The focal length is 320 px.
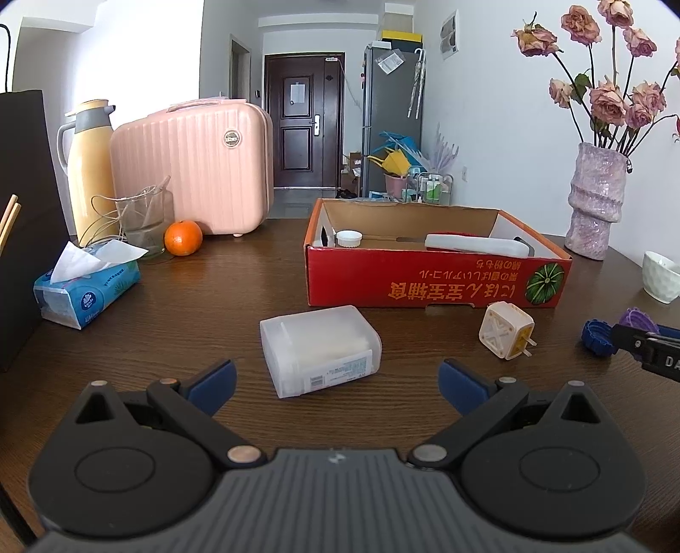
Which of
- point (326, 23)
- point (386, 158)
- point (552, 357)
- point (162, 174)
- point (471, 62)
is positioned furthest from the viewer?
point (326, 23)

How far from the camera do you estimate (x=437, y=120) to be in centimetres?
226.5

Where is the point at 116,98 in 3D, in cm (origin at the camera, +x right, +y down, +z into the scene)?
(-211.6, -176.6, 209.1)

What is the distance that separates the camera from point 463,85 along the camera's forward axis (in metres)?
1.661

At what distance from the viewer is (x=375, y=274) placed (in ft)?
1.078

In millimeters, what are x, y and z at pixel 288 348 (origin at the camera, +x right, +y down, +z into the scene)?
(-36, 46, 225)

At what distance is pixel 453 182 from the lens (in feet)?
6.584

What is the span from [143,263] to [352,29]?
15.771 ft

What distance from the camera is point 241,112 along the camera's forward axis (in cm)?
44.0

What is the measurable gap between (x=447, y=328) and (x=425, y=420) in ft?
0.422

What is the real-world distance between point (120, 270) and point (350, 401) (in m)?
0.331

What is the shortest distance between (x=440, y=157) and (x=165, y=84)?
2451mm

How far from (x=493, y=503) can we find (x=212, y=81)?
10.807 ft

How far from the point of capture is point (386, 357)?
27.9cm

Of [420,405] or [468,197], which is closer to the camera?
[420,405]

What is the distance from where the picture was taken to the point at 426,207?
0.523 metres

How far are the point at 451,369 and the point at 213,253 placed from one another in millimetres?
451

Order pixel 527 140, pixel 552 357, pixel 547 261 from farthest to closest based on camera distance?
pixel 527 140 → pixel 547 261 → pixel 552 357

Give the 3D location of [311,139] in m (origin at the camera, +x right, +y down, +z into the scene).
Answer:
(-0.405, -2.157, 4.429)

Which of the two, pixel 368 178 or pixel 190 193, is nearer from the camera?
pixel 190 193

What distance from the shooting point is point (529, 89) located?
977mm

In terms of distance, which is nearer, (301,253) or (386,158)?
(301,253)

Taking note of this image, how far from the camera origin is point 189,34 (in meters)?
1.895
